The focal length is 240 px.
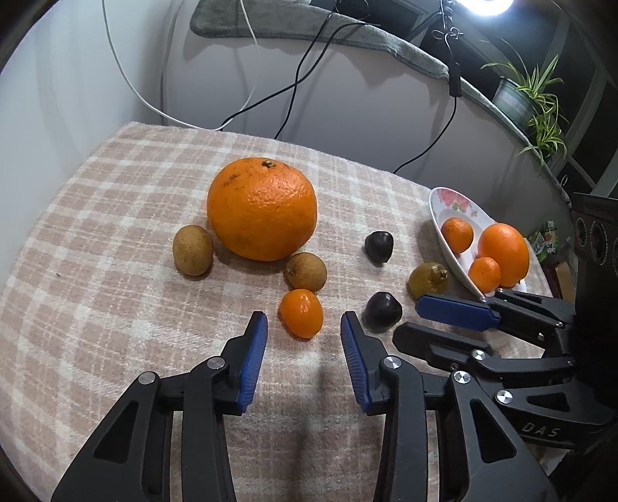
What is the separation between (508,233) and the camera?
194mm

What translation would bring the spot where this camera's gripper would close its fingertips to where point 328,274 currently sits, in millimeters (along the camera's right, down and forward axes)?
(18, -22, 40)

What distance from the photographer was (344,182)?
0.811ft

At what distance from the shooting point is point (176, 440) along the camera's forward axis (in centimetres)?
7.9

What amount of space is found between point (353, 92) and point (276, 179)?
1.064 feet

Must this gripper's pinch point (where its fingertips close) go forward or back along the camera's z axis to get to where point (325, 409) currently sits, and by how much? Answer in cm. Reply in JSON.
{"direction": "back", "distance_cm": 1.8}

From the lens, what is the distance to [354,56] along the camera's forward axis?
0.901 ft

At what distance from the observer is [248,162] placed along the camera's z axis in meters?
0.137

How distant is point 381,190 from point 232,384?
0.253m

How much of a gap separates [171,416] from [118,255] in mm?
118

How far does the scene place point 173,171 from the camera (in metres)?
0.186

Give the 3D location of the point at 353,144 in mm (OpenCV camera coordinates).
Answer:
(95, -217, 416)

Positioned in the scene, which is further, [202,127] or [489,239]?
[202,127]

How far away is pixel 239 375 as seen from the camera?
7.3 centimetres

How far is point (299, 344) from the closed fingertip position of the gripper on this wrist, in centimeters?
1.7

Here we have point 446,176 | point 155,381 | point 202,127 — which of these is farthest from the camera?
point 446,176

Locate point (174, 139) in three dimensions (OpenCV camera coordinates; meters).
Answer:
(-0.146, -0.130, 0.213)

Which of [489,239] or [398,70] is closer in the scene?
[489,239]

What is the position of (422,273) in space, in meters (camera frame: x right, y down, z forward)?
(0.092, 0.013, 0.170)

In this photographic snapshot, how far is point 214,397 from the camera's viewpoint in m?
0.063

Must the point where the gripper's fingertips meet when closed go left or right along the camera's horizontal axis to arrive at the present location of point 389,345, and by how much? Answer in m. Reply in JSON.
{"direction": "right", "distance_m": 0.058}

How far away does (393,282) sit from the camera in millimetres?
183

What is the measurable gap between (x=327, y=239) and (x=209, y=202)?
0.096 m

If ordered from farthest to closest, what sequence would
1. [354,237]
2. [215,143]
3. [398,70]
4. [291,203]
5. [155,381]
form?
[398,70], [215,143], [354,237], [291,203], [155,381]

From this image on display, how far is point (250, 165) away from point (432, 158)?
457 millimetres

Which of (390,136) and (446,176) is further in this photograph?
(446,176)

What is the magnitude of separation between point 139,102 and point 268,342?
39.0 cm
